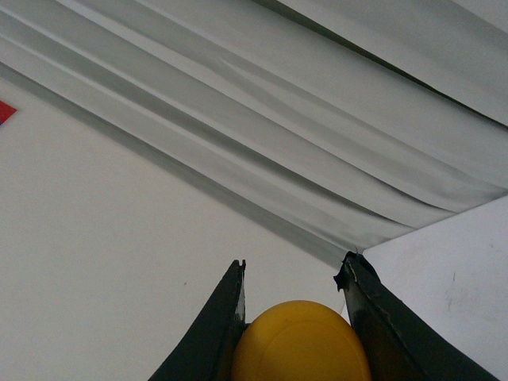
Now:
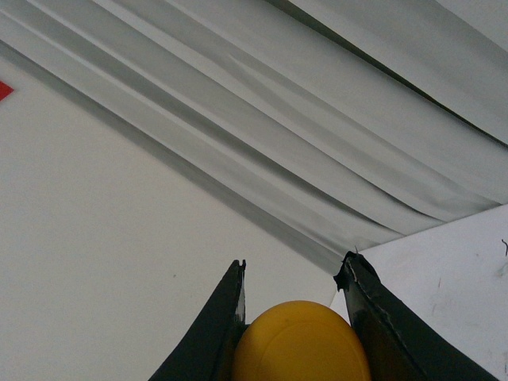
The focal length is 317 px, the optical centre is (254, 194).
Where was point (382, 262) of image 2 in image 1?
[395, 257]
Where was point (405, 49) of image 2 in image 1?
[400, 40]
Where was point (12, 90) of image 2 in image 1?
[15, 110]
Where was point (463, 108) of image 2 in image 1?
[465, 96]
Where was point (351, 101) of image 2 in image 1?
[349, 97]
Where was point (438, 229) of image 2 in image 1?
[450, 221]
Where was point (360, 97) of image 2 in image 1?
[358, 92]
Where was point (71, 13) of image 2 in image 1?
[64, 29]
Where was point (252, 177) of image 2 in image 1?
[256, 180]
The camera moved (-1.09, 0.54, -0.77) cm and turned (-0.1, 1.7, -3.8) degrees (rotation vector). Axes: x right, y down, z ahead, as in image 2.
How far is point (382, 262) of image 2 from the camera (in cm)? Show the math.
Same point in image 1: (395, 257)
Lens distortion: small
With the camera's turn undone = (395, 257) rotated by (0.1, -1.7, 3.8) degrees = (379, 264)
Disparity in x = 379 − 382 = -3 px, too small to triangulate
Depth by eye ≈ 76.5 cm
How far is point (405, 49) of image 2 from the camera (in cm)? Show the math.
Same point in image 1: (400, 40)
Lens distortion: small
With the camera's turn undone = (400, 40) rotated by (0.1, -1.7, 3.8) degrees = (399, 51)
Disparity in x = 399 − 405 = -6 px, too small to triangulate
Depth by eye ≈ 36.2 cm
